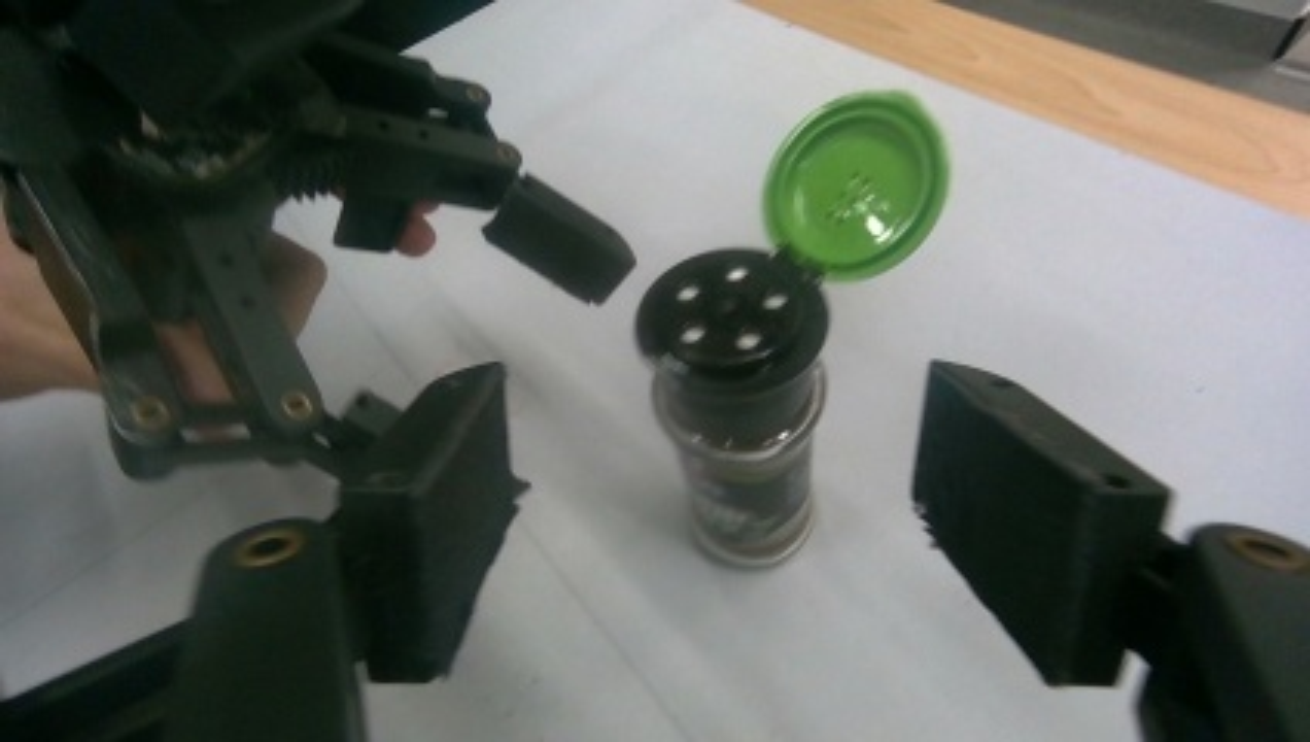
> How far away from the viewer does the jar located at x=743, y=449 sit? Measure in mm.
About 153mm.
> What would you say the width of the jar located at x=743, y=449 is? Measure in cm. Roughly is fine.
I'd put it at 4cm.
